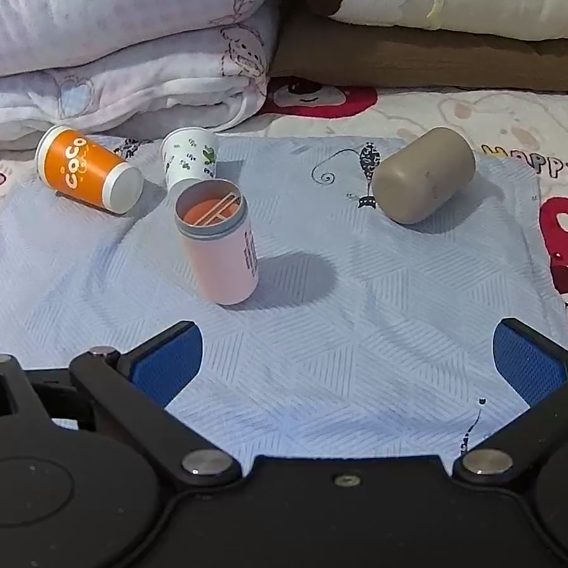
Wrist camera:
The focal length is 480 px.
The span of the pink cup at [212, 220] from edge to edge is 0.059 m.
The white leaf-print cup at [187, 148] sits 0.522 m from the camera.
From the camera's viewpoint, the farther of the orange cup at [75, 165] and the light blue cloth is the orange cup.
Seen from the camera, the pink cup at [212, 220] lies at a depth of 0.379 m.
